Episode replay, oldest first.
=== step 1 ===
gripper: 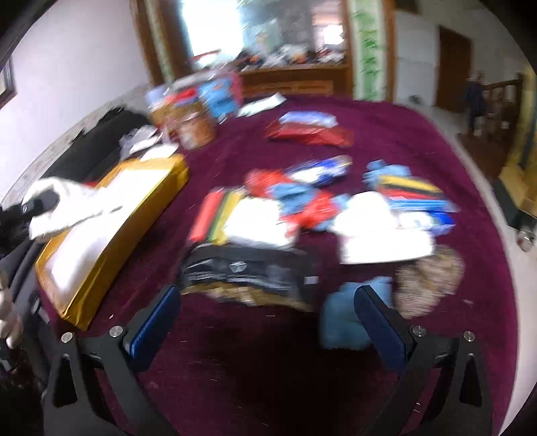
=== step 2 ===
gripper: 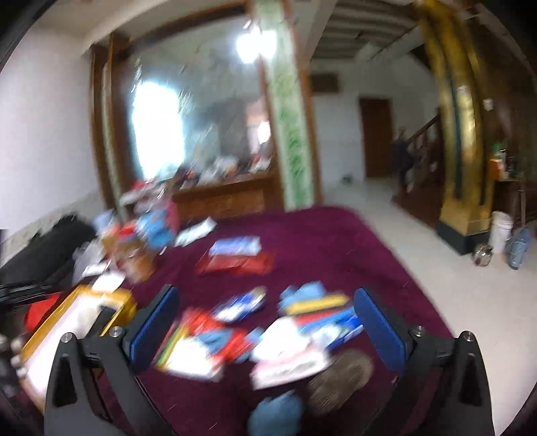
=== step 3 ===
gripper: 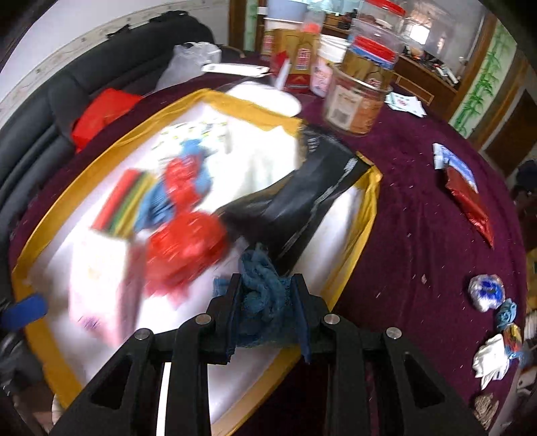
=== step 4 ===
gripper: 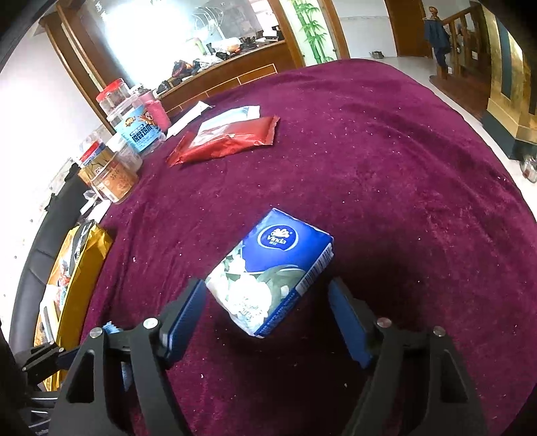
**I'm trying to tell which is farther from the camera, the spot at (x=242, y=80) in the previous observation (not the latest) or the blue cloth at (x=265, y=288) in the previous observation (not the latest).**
the spot at (x=242, y=80) in the previous observation (not the latest)

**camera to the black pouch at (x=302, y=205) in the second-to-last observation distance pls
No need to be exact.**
14 cm

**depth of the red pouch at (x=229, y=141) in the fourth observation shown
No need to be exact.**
26 cm

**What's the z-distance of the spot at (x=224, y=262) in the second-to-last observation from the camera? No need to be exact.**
15 cm

